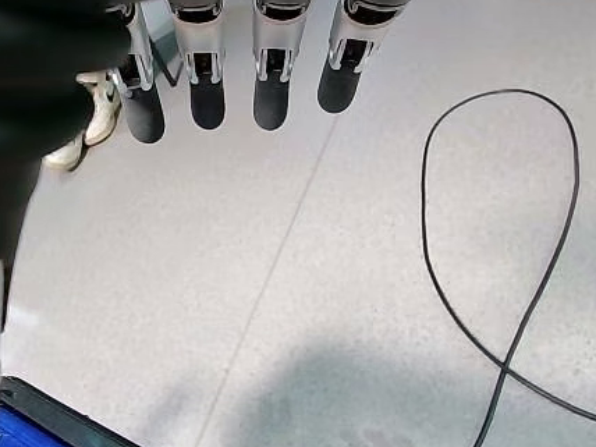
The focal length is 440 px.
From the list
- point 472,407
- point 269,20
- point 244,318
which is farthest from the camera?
point 244,318

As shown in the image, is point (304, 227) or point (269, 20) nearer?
point (269, 20)

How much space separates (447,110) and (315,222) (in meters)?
0.279

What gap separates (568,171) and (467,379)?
0.307 m

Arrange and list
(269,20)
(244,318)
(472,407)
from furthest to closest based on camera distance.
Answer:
(244,318) → (472,407) → (269,20)

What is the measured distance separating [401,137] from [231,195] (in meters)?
0.291

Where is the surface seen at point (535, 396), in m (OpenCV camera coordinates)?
(0.234, 0.173, 0.466)

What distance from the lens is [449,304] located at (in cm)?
54.1

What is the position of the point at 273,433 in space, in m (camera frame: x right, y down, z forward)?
(-0.028, 0.239, 0.487)

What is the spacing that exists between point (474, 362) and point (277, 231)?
0.315 m

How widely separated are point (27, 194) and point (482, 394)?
509mm

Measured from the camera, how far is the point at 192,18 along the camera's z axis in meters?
0.128

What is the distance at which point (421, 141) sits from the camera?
70.6cm

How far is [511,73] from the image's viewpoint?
2.442 feet

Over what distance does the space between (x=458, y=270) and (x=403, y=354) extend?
0.129 metres

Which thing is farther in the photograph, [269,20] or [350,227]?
[350,227]

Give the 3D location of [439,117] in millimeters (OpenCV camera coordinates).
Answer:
(218, -165, 726)

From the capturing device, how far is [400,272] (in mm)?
578

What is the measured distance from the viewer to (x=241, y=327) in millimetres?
588

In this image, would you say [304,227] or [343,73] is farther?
[304,227]

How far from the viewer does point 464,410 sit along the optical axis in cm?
46.9

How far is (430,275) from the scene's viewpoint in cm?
56.8

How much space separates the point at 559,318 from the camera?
1.654 feet
